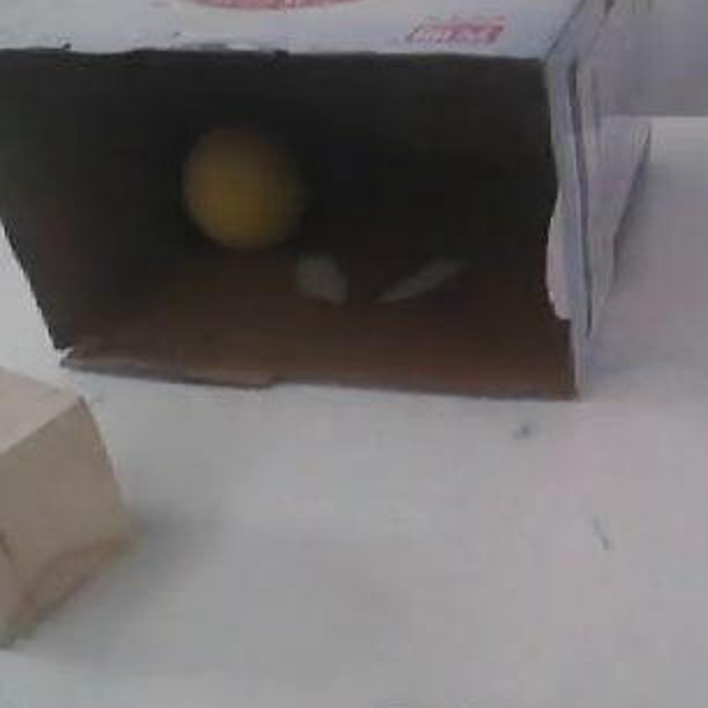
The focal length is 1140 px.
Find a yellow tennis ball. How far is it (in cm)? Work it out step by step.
Position in the image: (241, 174)
Endpoints: (183, 187), (304, 187)
Apparent size = 304 - 183 = 121 px
True size ~ 6.0 cm
Distance = focal length * true size / apparent size = 1140 * 6.0 / 121 = 56.5 cm
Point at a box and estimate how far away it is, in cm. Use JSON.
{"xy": [468, 135], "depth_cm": 60.4}
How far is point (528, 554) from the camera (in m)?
0.384
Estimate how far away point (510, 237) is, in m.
0.564
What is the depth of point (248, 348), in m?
0.506
